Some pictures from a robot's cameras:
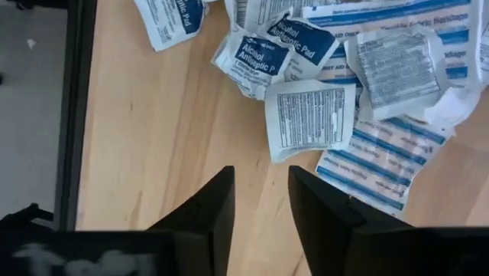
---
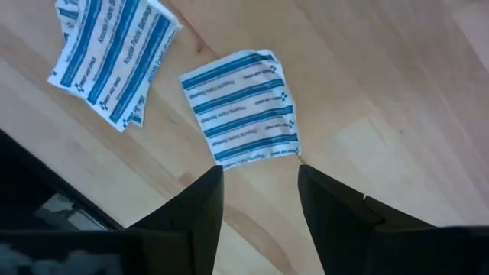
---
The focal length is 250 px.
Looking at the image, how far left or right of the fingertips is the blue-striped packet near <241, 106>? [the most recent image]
Left by 11mm
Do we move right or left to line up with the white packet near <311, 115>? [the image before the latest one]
Right
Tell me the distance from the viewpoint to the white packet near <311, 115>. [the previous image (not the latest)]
Approx. 148mm
